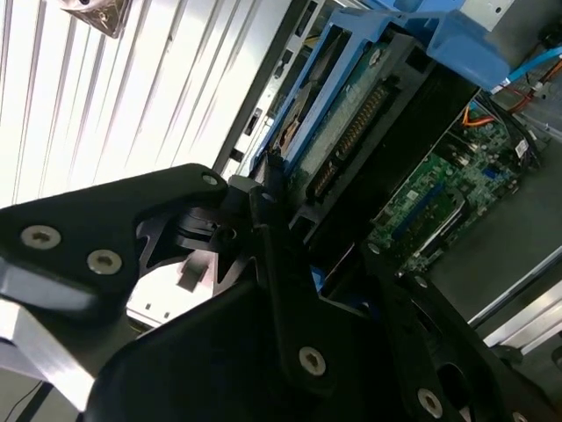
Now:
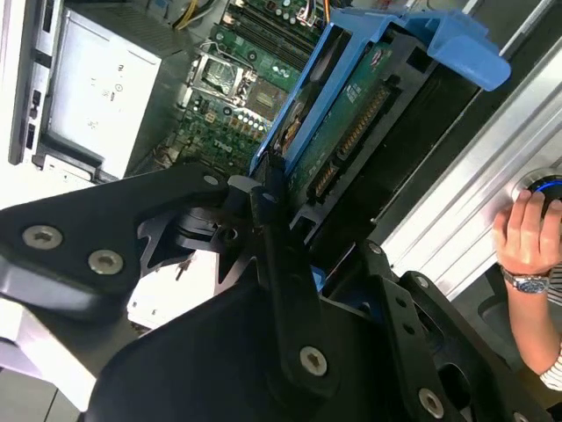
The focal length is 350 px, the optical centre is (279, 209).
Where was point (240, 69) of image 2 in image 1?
hidden
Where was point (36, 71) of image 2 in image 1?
[227, 165]
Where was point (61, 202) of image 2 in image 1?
on the gripper
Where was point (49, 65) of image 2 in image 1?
[240, 160]
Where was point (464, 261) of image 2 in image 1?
[550, 314]
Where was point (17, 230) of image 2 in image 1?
on the gripper
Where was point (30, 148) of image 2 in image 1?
hidden
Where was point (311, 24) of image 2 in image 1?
hidden
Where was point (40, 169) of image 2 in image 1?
hidden
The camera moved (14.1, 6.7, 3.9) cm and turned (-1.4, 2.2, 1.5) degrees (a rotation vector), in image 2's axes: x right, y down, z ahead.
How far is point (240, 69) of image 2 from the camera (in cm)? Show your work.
Same point in image 1: hidden, so can't triangulate
Depth ~ 41.5 cm
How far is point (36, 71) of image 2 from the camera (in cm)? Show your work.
Same point in image 1: (227, 165)
Lens distortion: small
With the camera's turn undone = (227, 165) rotated by (1.4, -2.2, -1.5) degrees = (212, 158)
Disparity in x = 212 - 36 = 176 px
Pixels from centre = 212 - 279 = -67 px
Depth = (focal length * move right - pixels from centre * move ahead) / disparity = (350 * 14.1 - (-67) * 3.9) / 176 = (4935 - (-261.3)) / 176 = 5196.3 / 176 = 29.5 cm
